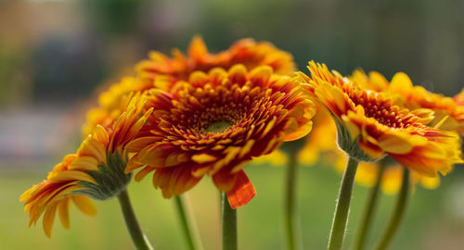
[request] Estimate the distance from the camera to the orange petal at x=241, y=191.
[reply] 11.8 inches
[request] Width of the orange petal at x=241, y=191 please.
[reply] 0.4 inches
[request] Looking at this photo, what's the depth of the green sepal at x=107, y=179?
[reply] 13.0 inches
